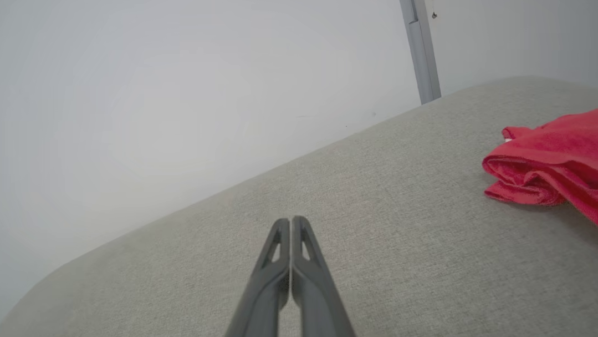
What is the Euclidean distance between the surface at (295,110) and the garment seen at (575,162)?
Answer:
~48.0 centimetres.
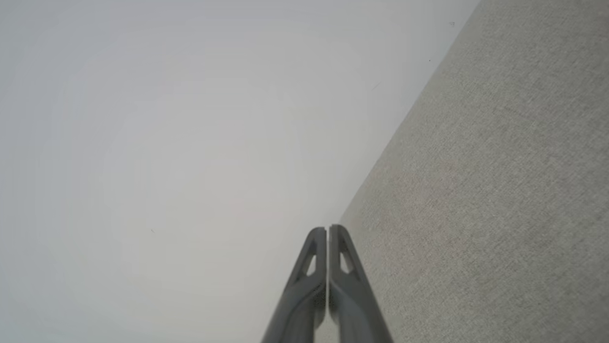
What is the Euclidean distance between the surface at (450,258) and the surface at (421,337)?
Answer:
~6.0 centimetres.
